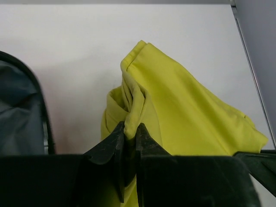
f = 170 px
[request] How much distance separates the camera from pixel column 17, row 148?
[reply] 240mm
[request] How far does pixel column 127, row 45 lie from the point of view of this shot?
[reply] 389mm
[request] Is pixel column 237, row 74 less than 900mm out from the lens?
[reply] Yes
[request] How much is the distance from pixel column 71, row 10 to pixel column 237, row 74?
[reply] 481mm
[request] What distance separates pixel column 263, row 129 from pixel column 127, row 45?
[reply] 485mm
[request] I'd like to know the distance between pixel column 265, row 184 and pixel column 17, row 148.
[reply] 350mm
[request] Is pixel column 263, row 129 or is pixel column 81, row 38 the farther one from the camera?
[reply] Pixel column 263, row 129
